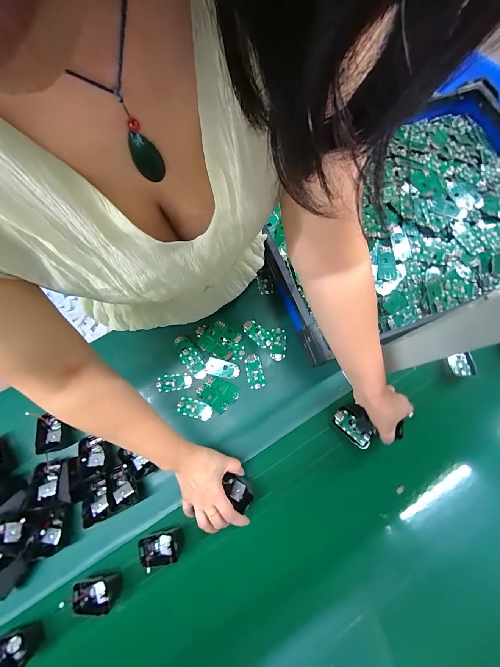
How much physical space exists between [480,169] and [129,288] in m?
0.755

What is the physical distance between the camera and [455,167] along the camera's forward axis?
583 millimetres

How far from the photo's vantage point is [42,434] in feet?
1.582

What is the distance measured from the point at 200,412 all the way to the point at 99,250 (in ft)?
1.225

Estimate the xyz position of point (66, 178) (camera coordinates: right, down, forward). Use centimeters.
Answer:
(-10.0, -8.4, 14.9)

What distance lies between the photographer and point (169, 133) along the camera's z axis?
0.158m

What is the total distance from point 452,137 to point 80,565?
112.0 centimetres

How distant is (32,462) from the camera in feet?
1.658

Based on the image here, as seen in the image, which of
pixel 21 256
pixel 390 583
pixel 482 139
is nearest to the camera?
pixel 21 256

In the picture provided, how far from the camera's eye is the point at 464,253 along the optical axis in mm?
533

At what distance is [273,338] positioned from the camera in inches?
21.31

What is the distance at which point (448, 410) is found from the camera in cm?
101.1

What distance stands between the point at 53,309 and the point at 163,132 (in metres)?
0.205

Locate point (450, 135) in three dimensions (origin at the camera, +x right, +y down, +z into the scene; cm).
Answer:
(46.6, -46.0, 63.8)

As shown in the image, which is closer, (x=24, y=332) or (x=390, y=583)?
(x=24, y=332)

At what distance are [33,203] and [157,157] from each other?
74mm

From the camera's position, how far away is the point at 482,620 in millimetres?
634

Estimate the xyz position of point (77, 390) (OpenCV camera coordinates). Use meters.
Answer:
(-0.185, 0.061, 0.294)

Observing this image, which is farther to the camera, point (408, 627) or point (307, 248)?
point (408, 627)

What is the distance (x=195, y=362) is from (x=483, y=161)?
0.750 meters

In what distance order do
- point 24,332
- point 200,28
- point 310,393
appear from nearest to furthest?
point 200,28
point 24,332
point 310,393

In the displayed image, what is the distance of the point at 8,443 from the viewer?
0.495 m

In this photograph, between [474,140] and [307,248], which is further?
[474,140]
